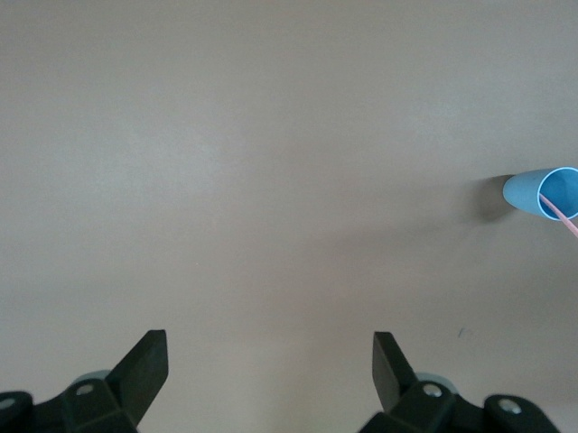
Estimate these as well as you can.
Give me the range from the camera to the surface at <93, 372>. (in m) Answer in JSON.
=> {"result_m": 0.645}
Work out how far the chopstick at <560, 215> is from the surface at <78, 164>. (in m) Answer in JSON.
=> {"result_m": 0.778}
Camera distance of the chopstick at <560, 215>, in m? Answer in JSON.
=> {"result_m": 0.524}
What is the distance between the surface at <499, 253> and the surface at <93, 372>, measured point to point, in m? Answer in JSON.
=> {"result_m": 0.775}
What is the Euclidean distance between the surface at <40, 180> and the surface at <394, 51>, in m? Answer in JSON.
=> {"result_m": 0.636}
